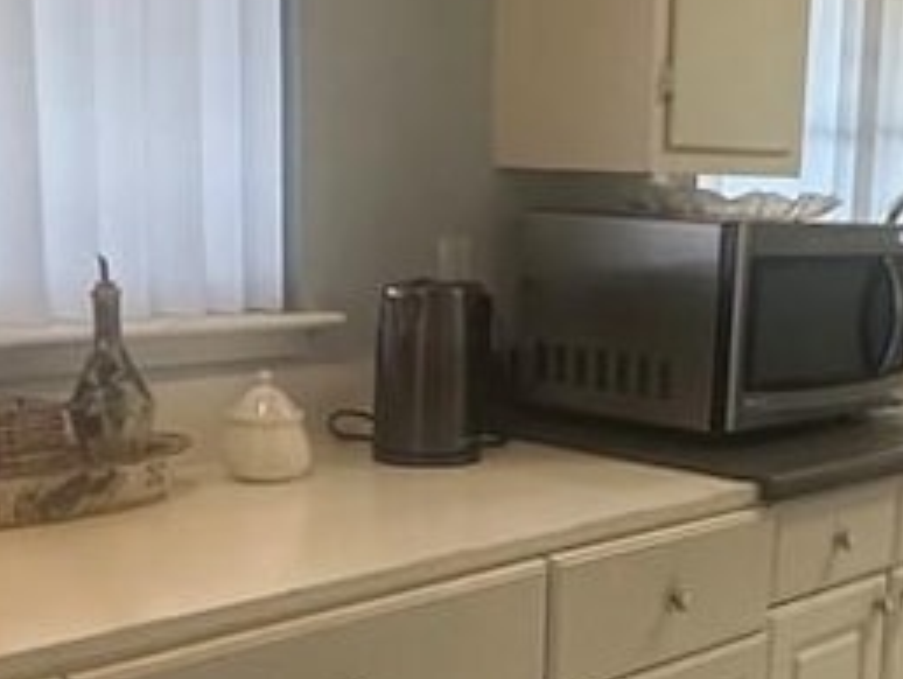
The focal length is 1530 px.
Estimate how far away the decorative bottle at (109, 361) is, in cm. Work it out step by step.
Endpoints: (101, 258), (115, 467)
Actual span ≈ 24.7 cm
Span in the image = √((115 − 101)² + (467 − 258)²) = 209 px
Depth = focal length × actual span / span in the image = 1530 × 24.7 / 209 = 180.8 cm
